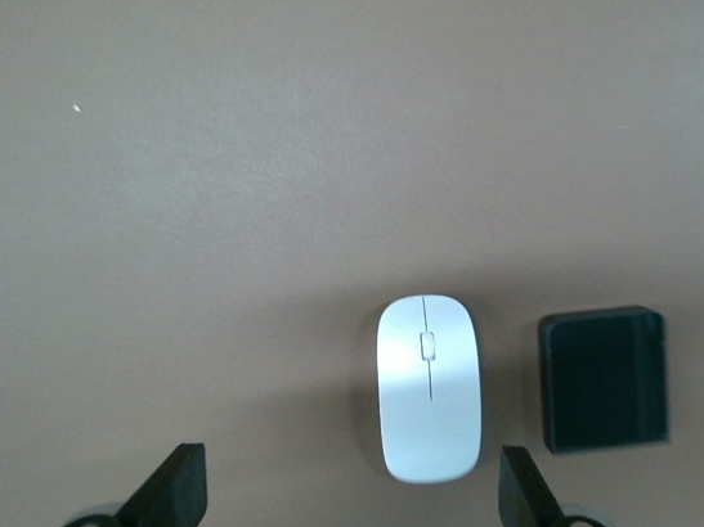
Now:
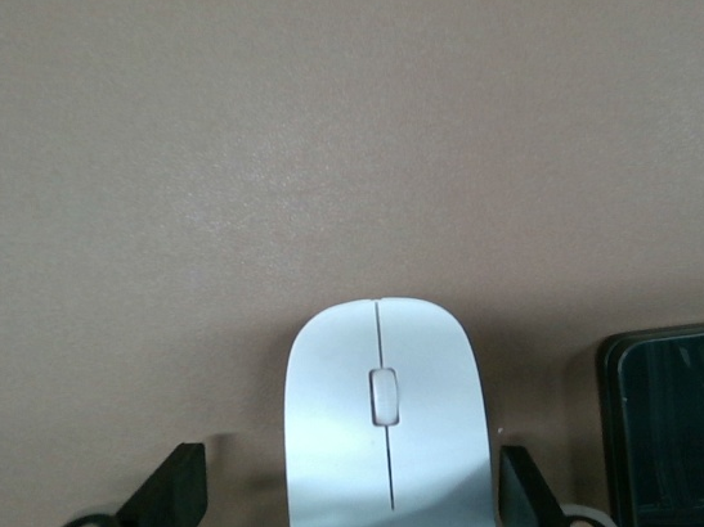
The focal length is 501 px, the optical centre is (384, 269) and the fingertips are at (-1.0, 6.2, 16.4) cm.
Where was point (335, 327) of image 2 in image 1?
[401, 311]
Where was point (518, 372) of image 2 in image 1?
[495, 334]
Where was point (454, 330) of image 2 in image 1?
[464, 314]
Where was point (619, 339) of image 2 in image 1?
[550, 318]
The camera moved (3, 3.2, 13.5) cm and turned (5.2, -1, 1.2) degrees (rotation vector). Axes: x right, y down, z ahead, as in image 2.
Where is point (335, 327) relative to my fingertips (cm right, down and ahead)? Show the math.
Match in image 1: (401, 311)
Lens distortion: small
Without the rotation = (401, 311) rotated by (-5.2, 1, -1.2) degrees = (411, 357)
Parallax in x = 411 − 335 = 76 px
Pixels from centre = 411 − 384 = 27 px
Depth = (focal length × move right − pixels from centre × move ahead) / parallax = (501 × 3 − 27 × 13.5) / 76 = (1503 − 364.5) / 76 = 1138.5 / 76 = 15.0 cm
Right of the camera = (x − centre x) × depth / focal length = (335 − 384) × 15.0 / 501 = -1.5 cm
Down from the camera = (y − centre y) × depth / focal length = (327 − 269) × 15.0 / 501 = 1.7 cm
From the fingertips = (right, down, depth) − fingertips = (-1.5, 1.7, 15.0) − (-1.0, 6.2, 16.4) = (-0.5, -4.5, -1.4) cm
Would closing now pinch that exact spot? no
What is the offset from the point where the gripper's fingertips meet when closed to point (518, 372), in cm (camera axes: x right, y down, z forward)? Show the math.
Match in image 1: (495, 334)
Lens distortion: small
Without the rotation = (495, 334) rotated by (-5.2, 1, -1.2) degrees = (508, 379)
Parallax in x = 508 − 518 = -10 px
Pixels from centre = 508 − 384 = 124 px
Depth = (focal length × move right − pixels from centre × move ahead) / parallax = (501 × 3 − 124 × 13.5) / (-10) = (1503 − 1674) / (-10) = -171 / (-10) = 17.1 cm
Right of the camera = (x − centre x) × depth / focal length = (518 − 384) × 17.1 / 501 = 4.6 cm
Down from the camera = (y − centre y) × depth / focal length = (372 − 269) × 17.1 / 501 = 3.5 cm
From the fingertips = (right, down, depth) − fingertips = (4.6, 3.5, 17.1) − (-1.0, 6.2, 16.4) = (5.6, -2.7, 0.7) cm
Would closing now pinch that exact spot? no
